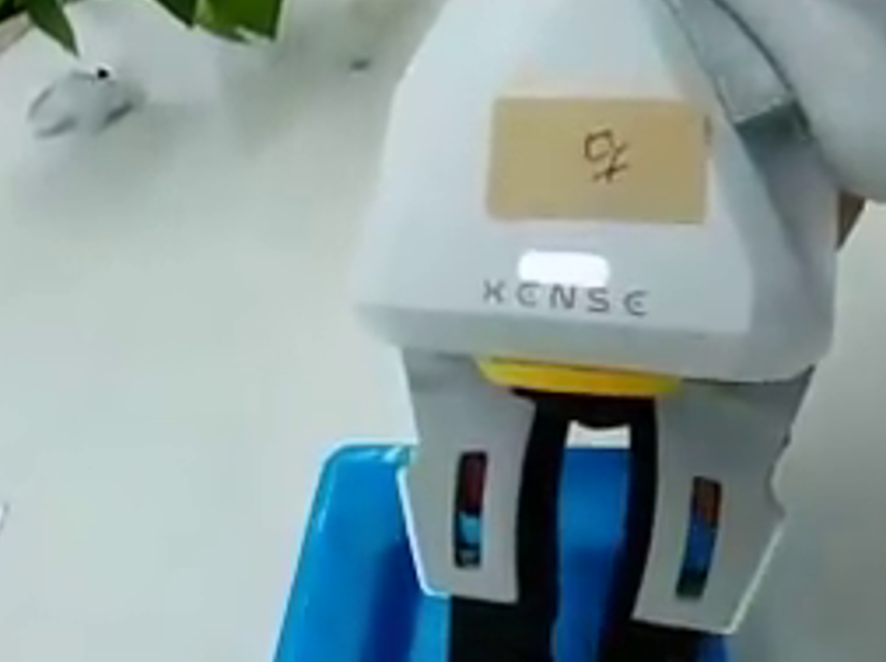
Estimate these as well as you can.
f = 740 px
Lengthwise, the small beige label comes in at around 2.5 centimetres.
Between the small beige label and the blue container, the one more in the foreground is the small beige label.
